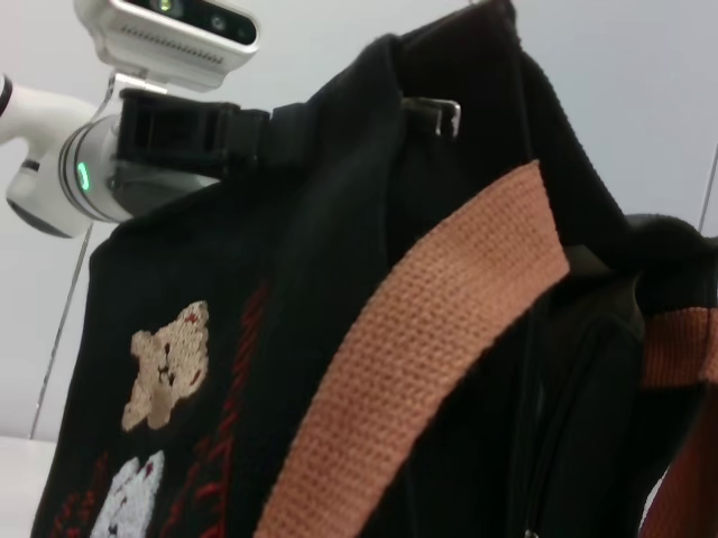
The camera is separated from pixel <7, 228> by 71.5 cm.
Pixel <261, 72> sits 82.6 cm from the camera.
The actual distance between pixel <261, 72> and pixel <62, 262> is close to 32.0 cm.
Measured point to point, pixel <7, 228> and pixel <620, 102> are 65.8 cm apart.
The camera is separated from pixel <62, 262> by 74.6 cm.
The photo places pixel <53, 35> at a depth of 71.3 cm.
